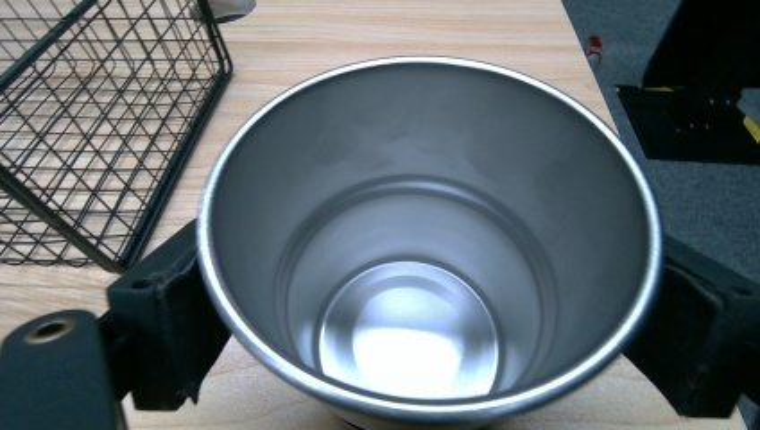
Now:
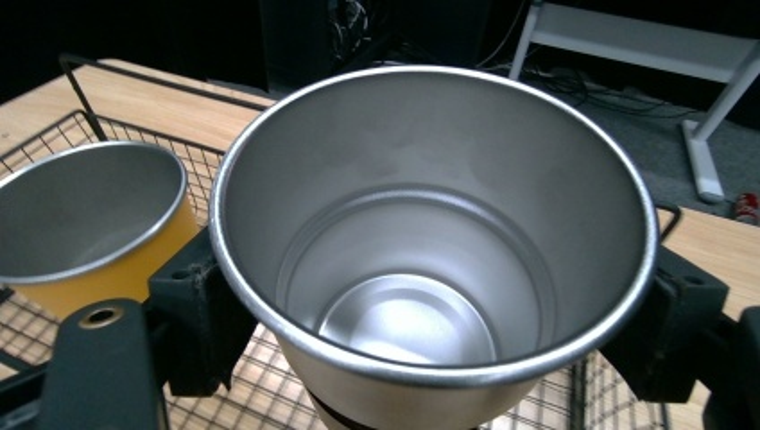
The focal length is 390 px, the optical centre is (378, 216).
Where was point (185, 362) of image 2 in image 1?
on the gripper
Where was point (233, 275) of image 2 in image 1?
on the gripper
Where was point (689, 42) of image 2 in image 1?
out of view
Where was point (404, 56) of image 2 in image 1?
out of view
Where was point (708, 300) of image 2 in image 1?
on the gripper
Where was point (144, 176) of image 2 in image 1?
out of view
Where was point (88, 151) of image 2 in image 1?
out of view
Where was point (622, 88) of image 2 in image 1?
out of view
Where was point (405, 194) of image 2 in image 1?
moved
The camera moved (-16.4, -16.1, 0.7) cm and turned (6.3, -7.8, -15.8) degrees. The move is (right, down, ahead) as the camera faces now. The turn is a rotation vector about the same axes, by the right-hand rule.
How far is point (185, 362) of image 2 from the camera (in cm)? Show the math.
In image 1: it moves with the camera, so can't triangulate
Estimated depth ≈ 7.1 cm
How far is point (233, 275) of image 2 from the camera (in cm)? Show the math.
In image 1: it moves with the camera, so can't triangulate
Estimated depth ≈ 5.5 cm
